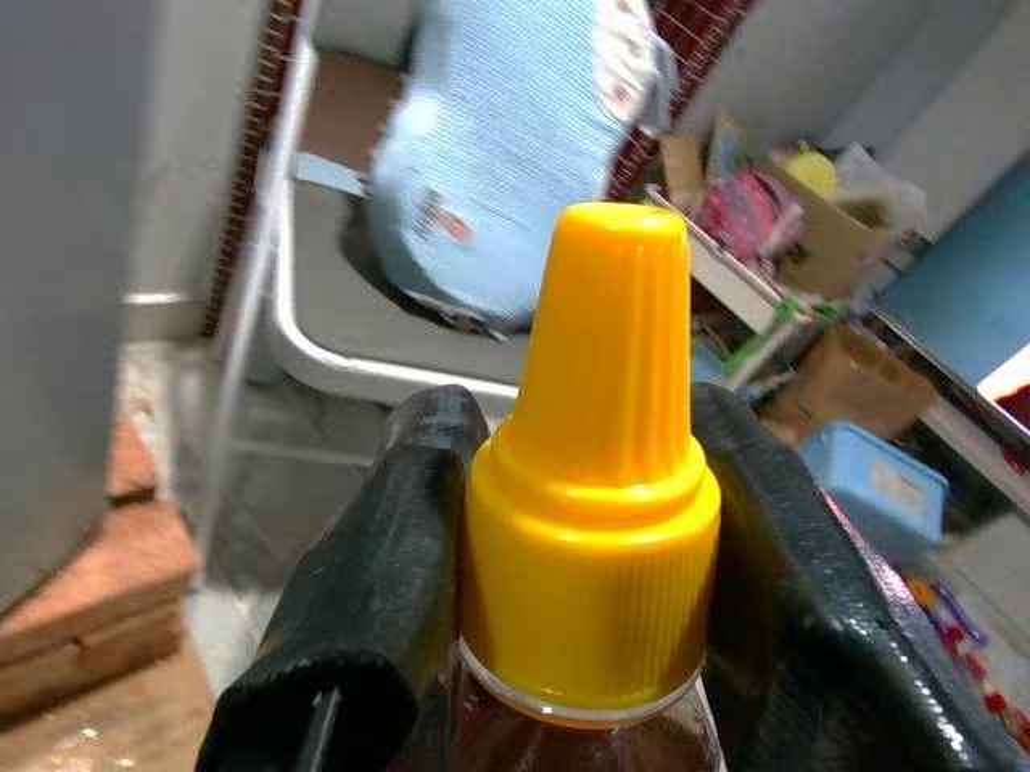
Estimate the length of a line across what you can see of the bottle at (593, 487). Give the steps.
Actual span ≈ 2.7 cm
Edge pixels: (467, 487), (716, 487)
Span in pixels = 716 - 467 = 249 px
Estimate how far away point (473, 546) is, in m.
0.069
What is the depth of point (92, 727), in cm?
65.7
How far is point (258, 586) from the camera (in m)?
0.837
